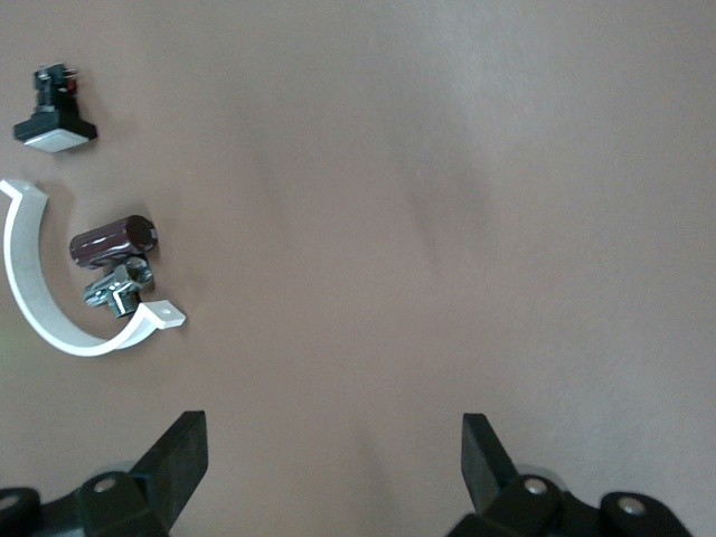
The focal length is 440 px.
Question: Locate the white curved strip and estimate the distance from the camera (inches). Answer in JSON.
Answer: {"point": [45, 302], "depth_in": 14.8}

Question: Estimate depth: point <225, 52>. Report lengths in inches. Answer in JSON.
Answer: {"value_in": 12.1}

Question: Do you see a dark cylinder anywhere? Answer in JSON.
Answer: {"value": true}

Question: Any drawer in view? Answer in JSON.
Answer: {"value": false}

